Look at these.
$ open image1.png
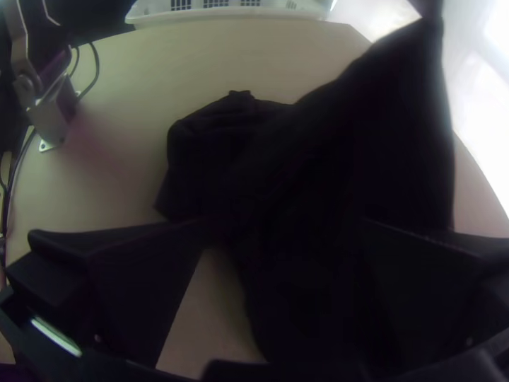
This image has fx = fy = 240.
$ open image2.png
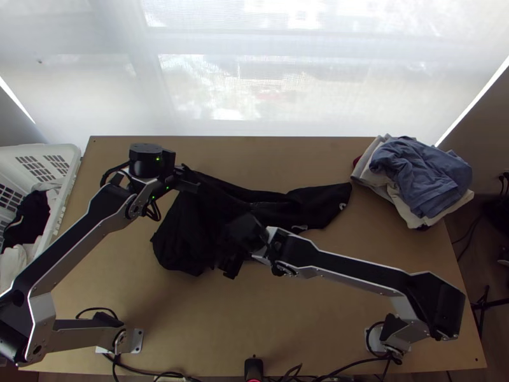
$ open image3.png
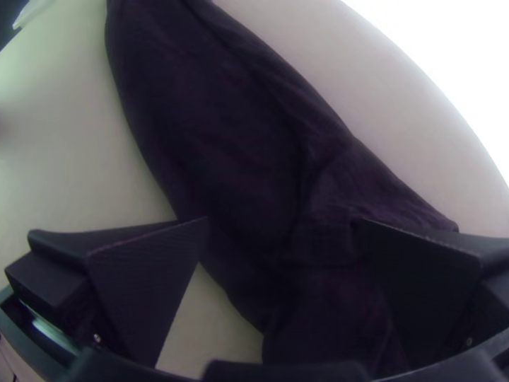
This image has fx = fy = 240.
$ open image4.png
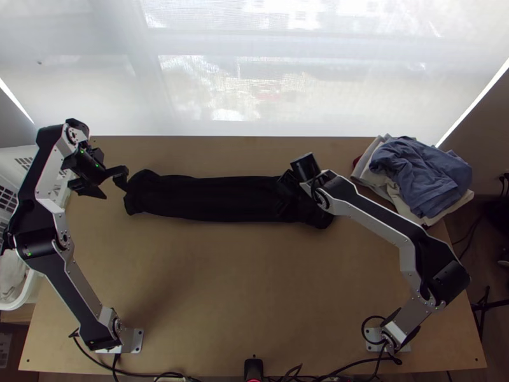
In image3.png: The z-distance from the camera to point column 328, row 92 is 0.223 metres.
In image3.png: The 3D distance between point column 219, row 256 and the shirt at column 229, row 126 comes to 0.102 metres.
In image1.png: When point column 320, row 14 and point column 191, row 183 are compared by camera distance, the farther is point column 320, row 14.
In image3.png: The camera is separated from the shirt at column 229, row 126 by 0.194 metres.
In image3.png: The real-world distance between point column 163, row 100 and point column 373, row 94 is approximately 0.214 metres.
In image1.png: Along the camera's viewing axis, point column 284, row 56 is 0.389 metres out.
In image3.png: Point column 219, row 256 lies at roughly 0.174 metres from the camera.
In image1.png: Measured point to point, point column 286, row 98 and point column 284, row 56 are 0.125 metres apart.
